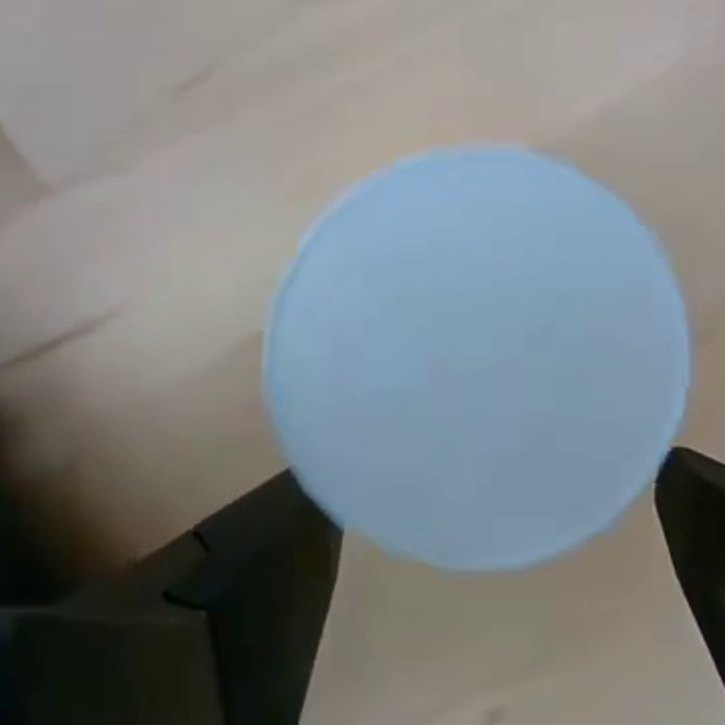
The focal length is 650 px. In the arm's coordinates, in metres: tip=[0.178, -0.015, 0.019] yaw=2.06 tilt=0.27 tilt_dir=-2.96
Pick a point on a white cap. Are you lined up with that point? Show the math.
White cap: pixel (476, 353)
Where the gripper would land: (492, 480)
Error right in the image: about -0.008 m
Error up in the image: about 0.025 m
Image right, in the arm's axes = (cos(yaw), sin(yaw)) = (cos(2.06), sin(2.06)) = (-0.470, 0.883)
Image up, in the arm's axes = (-sin(yaw), cos(yaw)) = (-0.883, -0.470)
Move = error right * image right + error up * image up = -0.008 * (-0.470, 0.883) + 0.025 * (-0.883, -0.470) = (-0.018, -0.019) m
New position = tip + move = (0.178, -0.015) + (-0.018, -0.019) = (0.160, -0.034) m
Length of the move = sqrt((-0.018)^2 + (-0.019)^2) = 0.026 m
Lined up (within 0.02 m)? 0.026 >= 0.02, so no
